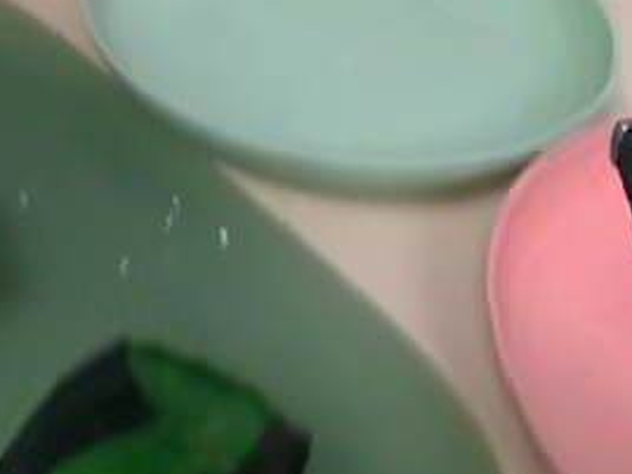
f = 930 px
Quick one: depth of the point at (x=154, y=439) in cm? A rough figure will do.

16

depth of the point at (x=328, y=310)
(Unit: cm) A rough figure will do.

25

Could you estimate how far the point at (x=199, y=140) is from the camera in cm? A rough figure will do.

29

How far back from the lens is the point at (x=298, y=50) in cm? A rough figure will do.

34

